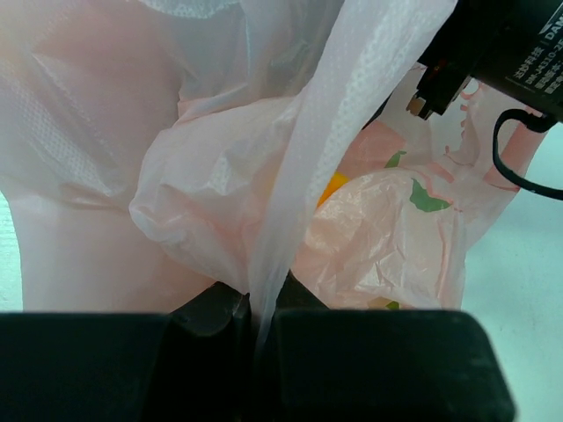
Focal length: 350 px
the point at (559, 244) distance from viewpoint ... 33.3 centimeters
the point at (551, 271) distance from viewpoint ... 32.2 centimeters
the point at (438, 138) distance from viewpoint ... 26.4 centimeters
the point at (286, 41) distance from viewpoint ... 17.3 centimeters
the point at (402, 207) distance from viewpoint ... 24.1 centimeters
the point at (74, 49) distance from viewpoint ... 18.5 centimeters
